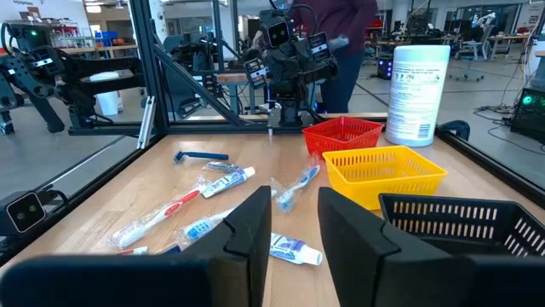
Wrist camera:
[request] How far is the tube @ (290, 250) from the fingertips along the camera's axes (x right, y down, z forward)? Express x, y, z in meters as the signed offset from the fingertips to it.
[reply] (0.012, 0.095, 0.211)
